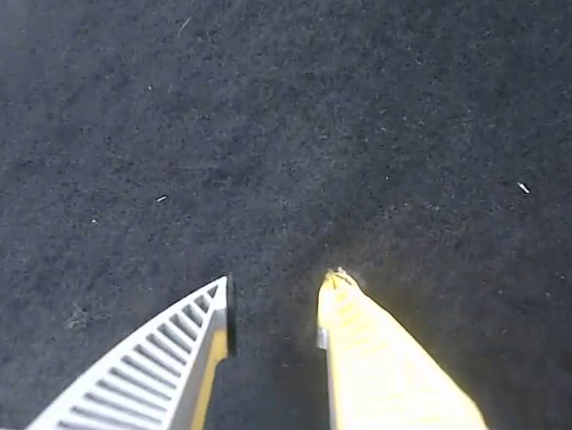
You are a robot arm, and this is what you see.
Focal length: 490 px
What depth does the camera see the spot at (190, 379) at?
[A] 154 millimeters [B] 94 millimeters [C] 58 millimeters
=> [B]
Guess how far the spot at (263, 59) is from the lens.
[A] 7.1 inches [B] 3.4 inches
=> [A]
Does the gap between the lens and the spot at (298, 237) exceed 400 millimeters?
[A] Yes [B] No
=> [B]
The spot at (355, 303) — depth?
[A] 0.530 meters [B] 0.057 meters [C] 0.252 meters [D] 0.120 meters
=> [D]
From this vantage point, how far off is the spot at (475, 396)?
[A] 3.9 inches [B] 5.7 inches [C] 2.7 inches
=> [B]
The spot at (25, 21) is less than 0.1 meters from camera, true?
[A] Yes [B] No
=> [B]
